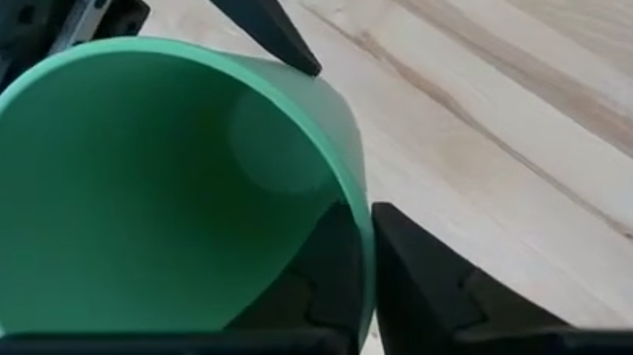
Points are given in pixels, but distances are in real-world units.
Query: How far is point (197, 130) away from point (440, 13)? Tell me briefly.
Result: Somewhere around 30.3 centimeters.
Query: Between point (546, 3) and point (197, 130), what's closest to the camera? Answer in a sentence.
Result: Pretty sure it's point (197, 130).
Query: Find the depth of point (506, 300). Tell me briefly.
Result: About 6.6 centimeters.
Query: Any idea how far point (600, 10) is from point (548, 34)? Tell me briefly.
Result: Roughly 3.8 centimeters in a straight line.
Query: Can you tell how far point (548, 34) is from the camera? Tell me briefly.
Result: Roughly 37.5 centimeters.
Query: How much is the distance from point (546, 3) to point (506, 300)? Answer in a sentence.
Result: I'd say 37.2 centimeters.
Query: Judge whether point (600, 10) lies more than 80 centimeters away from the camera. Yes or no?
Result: No
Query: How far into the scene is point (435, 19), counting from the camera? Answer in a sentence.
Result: It's roughly 41.1 centimeters from the lens.
